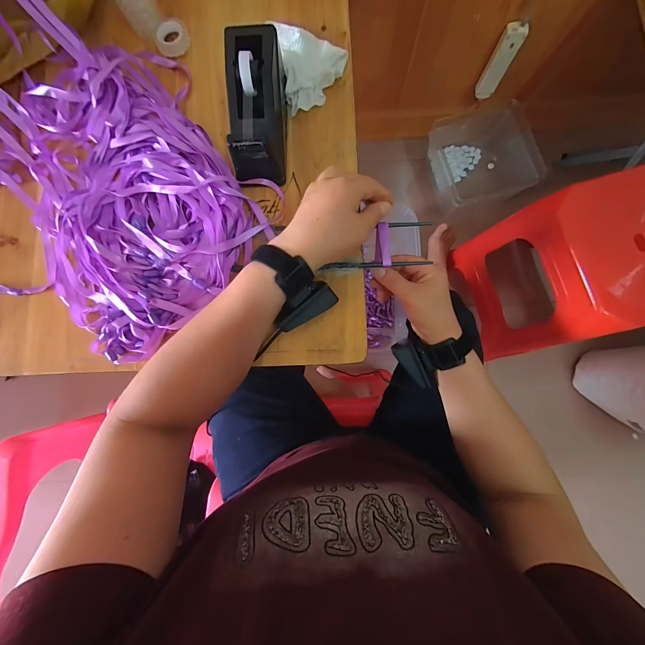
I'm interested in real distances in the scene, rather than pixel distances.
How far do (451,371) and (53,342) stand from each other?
1.631 ft

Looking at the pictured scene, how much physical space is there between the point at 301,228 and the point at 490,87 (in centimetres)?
107.4

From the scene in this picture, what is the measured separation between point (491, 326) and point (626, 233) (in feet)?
1.206

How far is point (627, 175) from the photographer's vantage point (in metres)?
0.555

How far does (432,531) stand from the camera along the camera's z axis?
0.724 feet

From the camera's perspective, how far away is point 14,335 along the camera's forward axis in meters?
0.351

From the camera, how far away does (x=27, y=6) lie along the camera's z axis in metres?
0.316

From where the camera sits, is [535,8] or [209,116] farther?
[535,8]

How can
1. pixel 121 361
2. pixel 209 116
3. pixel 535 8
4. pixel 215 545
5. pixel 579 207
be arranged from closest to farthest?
pixel 215 545, pixel 121 361, pixel 209 116, pixel 579 207, pixel 535 8

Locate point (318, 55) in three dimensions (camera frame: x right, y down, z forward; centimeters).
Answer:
(-0.5, -34.2, 36.1)

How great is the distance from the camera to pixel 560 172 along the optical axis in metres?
1.114

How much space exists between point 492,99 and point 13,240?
1311mm

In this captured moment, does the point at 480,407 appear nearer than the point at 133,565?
No

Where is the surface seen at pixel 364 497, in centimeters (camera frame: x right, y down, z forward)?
(3.8, 15.8, 25.3)

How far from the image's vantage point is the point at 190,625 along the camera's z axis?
0.550ft

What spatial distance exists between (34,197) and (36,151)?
0.178ft

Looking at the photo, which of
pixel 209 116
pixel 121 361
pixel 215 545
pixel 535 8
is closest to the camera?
pixel 215 545

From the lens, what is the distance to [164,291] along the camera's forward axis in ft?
1.077

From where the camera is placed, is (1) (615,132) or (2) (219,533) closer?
(2) (219,533)

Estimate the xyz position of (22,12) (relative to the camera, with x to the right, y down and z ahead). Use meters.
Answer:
(-0.344, -0.354, 0.322)

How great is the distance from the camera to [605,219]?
1.861 feet

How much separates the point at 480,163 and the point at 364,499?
1.271 meters

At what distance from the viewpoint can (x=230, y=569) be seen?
200 mm
